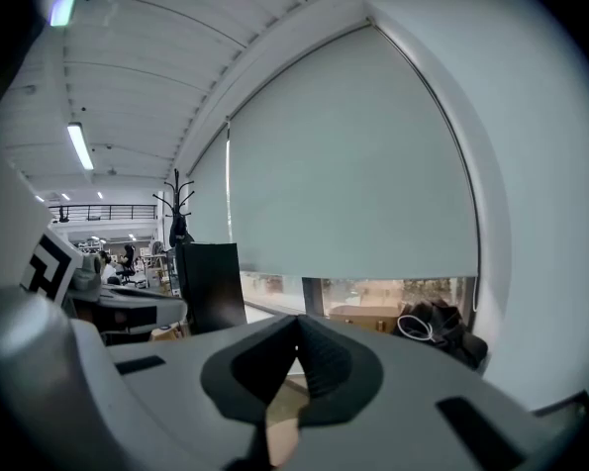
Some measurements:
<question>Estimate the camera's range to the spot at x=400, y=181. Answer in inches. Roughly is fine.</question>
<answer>Around 21in.</answer>
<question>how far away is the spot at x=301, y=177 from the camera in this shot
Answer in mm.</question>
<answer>Around 853mm.</answer>
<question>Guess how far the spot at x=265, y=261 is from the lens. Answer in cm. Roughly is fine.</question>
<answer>Around 107cm.</answer>
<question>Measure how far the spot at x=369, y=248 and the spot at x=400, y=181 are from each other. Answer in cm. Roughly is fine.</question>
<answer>Around 33cm.</answer>
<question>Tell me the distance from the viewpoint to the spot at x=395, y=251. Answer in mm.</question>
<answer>Around 568mm.</answer>
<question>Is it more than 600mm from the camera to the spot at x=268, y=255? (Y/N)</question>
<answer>Y.</answer>
